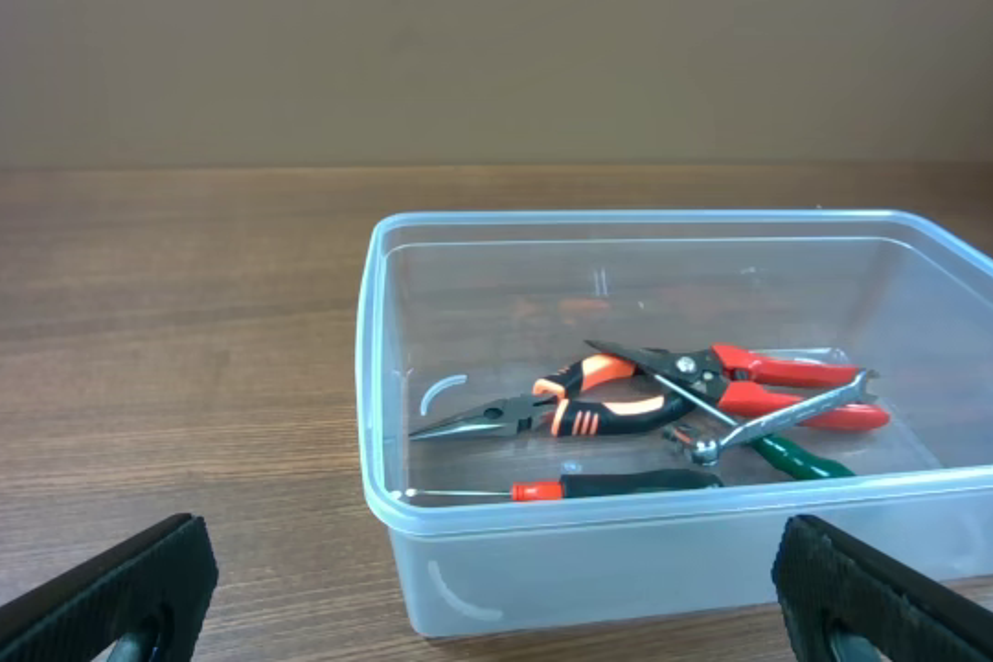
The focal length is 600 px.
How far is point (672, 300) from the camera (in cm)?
35.1
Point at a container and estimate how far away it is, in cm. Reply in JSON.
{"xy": [819, 285], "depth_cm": 36.0}
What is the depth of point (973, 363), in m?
0.31
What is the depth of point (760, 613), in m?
0.25
